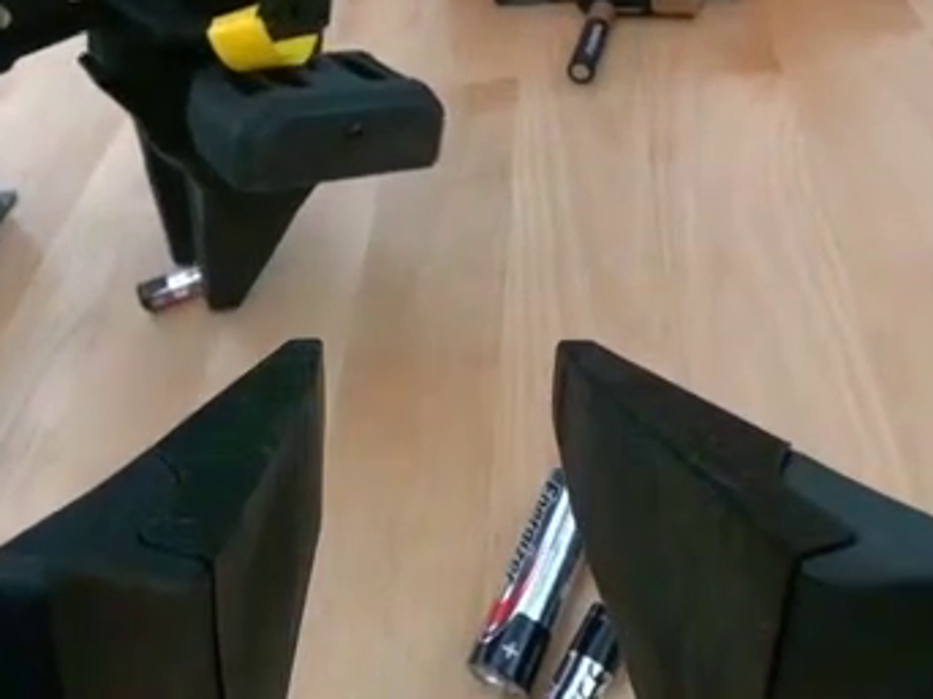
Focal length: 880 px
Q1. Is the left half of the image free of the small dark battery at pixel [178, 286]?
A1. No

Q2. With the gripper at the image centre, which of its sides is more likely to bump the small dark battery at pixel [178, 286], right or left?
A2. Left

